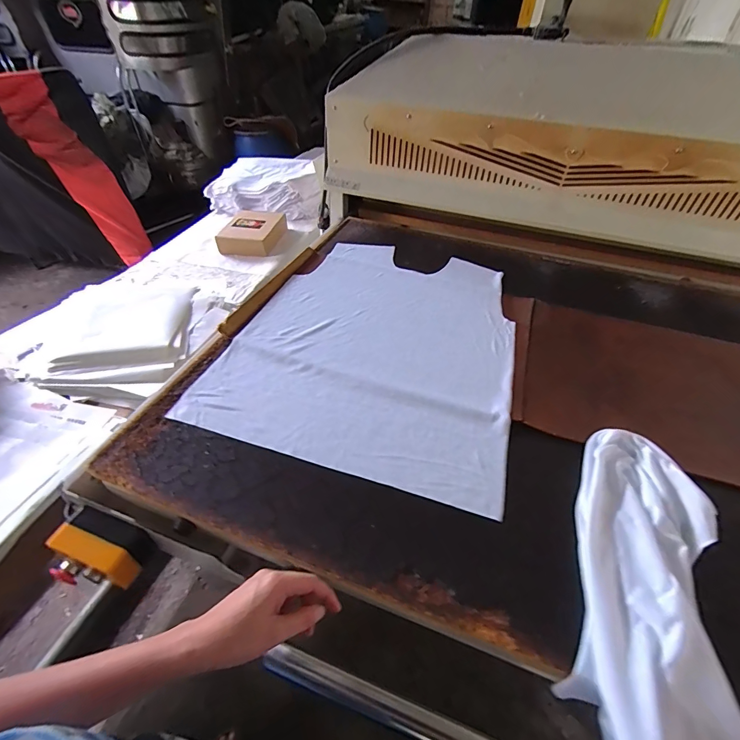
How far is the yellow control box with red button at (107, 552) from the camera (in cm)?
54.6
